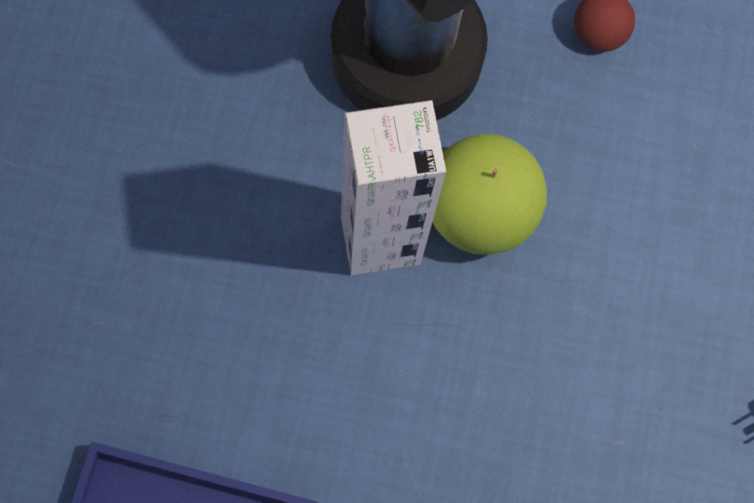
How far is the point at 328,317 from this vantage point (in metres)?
0.762

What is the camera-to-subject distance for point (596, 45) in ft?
2.609

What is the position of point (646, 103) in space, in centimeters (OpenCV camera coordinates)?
(17.9, -9.8, 81.0)

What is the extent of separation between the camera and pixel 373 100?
770 millimetres

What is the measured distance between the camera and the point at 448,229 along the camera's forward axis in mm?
735

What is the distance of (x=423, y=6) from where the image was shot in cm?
62.4

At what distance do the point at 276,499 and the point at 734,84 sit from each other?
0.405m

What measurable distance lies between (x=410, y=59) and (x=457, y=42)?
0.154ft

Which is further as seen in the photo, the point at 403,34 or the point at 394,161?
the point at 403,34

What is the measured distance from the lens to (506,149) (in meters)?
0.729

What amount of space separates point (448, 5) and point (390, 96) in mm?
126

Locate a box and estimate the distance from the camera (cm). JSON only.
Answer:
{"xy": [389, 185], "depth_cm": 61.0}

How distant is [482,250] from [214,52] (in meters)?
0.226

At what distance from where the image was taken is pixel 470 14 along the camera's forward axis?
78.4cm

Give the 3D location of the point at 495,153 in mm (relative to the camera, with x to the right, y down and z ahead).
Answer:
(71, -58, 725)

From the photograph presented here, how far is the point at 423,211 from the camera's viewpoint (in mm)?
664

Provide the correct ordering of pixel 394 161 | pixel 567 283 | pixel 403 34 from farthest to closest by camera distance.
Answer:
pixel 567 283
pixel 403 34
pixel 394 161

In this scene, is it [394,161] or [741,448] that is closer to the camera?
[394,161]
